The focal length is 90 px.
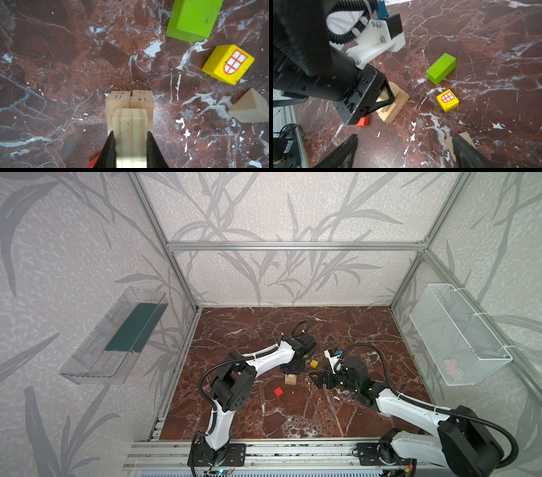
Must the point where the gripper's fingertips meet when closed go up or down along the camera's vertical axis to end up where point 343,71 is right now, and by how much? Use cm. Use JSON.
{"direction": "up", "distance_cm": 6.3}

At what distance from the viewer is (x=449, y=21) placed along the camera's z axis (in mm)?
302

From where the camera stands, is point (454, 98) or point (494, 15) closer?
point (454, 98)

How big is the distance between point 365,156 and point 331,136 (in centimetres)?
14.0

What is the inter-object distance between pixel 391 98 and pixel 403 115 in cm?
5.6

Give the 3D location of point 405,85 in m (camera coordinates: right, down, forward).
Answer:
(0.003, 0.004, 0.257)

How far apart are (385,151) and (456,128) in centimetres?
15.0

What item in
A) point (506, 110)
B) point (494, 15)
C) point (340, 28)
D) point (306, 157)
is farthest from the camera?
point (340, 28)

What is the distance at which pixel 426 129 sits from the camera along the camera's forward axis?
0.619 feet

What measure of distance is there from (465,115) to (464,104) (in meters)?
0.021

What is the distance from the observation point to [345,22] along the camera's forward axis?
1.964 ft

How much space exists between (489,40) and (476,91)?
130mm

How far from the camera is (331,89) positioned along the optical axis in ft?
0.327

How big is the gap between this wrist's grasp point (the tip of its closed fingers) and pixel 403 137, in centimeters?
11.7

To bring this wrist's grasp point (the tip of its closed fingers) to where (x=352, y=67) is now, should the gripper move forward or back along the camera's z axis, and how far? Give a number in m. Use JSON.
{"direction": "forward", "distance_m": 0.018}

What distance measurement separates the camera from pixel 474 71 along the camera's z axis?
0.204 meters

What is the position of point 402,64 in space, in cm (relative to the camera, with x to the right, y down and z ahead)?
(-0.5, -5.9, 29.7)

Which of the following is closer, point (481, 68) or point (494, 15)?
point (481, 68)

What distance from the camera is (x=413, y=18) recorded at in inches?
15.41

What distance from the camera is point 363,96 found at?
10.5 cm

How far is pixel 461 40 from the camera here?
25.1 cm

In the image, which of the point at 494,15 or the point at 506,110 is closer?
the point at 506,110

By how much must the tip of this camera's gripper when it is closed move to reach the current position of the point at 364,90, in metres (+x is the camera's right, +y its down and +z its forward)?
(-0.044, -0.044, 0.013)

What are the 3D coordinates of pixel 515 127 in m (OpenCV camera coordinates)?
(0.170, 0.060, 0.143)

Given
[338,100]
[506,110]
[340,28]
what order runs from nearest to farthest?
[338,100], [506,110], [340,28]

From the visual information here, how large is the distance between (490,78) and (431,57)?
5.41 inches

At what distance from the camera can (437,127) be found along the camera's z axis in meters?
0.183
